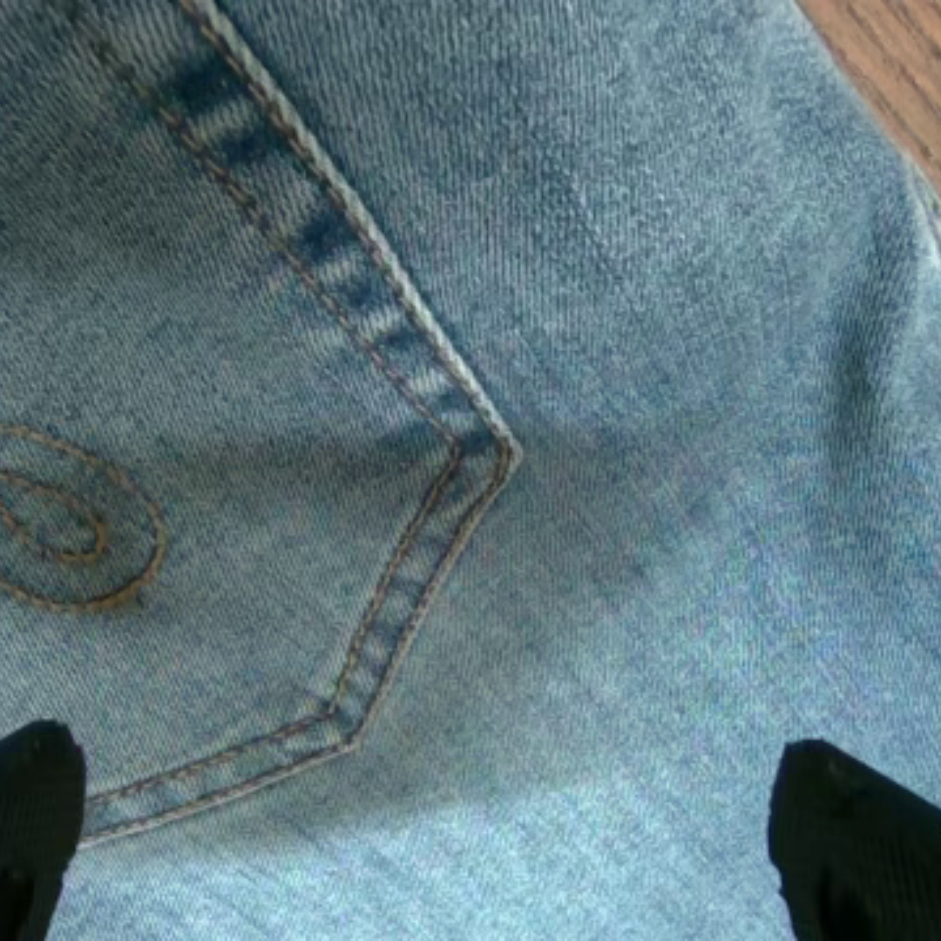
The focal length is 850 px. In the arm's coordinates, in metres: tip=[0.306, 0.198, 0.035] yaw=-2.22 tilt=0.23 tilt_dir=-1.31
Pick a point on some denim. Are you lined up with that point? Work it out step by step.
Denim: pixel (364, 396)
Spot straight below the gripper: (391, 613)
Offset right in the image ≈ -0.004 m
Offset up in the image ≈ 0.036 m
Image right, in the arm's axes = (cos(yaw), sin(yaw)) = (cos(-2.22), sin(-2.22)) = (-0.605, -0.797)
Image up, in the arm's axes = (-sin(yaw), cos(yaw)) = (0.797, -0.605)
Move = offset right × image right + offset up × image up = -0.004 × (-0.605, -0.797) + 0.036 × (0.797, -0.605) = (0.031, -0.019) m
New position = tip + move = (0.306, 0.198) + (0.031, -0.019) = (0.337, 0.179) m
Length of the move = √(0.031² + (-0.019)²) = 0.036 m
Lined up (within 0.02 m)? 0.036 ≥ 0.02, so no
